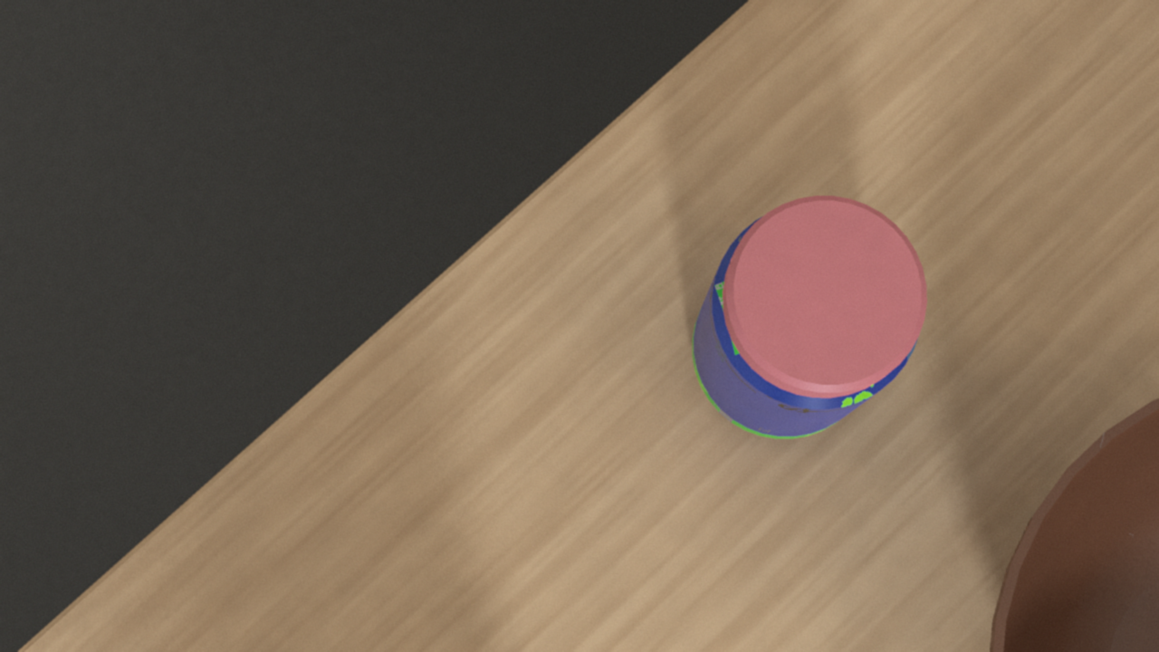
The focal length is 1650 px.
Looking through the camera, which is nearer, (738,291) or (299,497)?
(738,291)

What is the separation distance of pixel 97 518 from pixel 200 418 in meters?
0.104

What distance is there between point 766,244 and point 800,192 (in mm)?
119

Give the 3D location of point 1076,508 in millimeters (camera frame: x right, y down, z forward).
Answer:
(160, 59, 533)

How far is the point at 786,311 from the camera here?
47.1 centimetres

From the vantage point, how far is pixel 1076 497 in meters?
0.528

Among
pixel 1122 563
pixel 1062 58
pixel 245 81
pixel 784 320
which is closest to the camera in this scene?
pixel 784 320

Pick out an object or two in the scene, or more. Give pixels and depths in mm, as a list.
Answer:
- jar [809, 316]: 470 mm

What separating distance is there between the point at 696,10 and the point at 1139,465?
808mm

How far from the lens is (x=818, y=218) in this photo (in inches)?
18.72

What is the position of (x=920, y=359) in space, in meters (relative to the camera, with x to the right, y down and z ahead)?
(0.119, 0.012, 0.578)

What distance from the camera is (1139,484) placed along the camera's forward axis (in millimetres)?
545

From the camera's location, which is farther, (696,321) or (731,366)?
(696,321)

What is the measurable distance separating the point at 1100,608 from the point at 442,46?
2.741ft

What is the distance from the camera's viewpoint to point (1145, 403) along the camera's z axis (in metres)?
0.576

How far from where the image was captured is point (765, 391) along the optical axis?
1.595 feet

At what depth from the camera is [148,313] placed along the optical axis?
1242 millimetres

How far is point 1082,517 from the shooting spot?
0.539m
